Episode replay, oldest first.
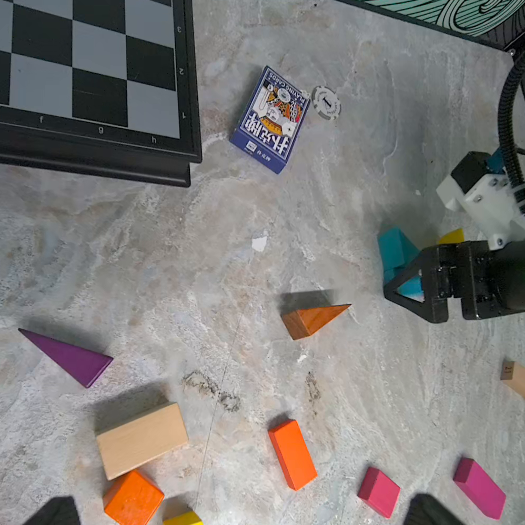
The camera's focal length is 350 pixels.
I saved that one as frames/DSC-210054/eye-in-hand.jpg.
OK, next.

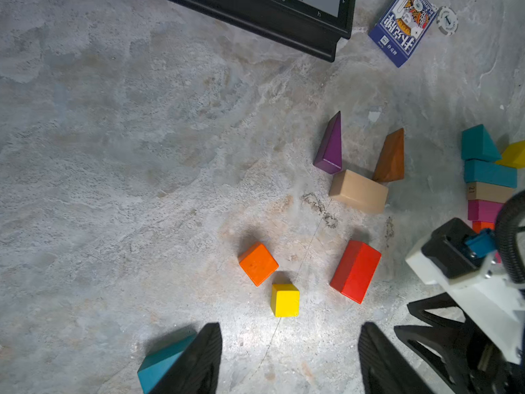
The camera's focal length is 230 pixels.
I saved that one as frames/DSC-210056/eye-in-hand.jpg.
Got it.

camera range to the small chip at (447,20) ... 13.2 inches.
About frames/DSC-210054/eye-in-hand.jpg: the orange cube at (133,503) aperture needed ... 1.4 inches.
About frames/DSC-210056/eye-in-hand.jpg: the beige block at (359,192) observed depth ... 10.0 inches.
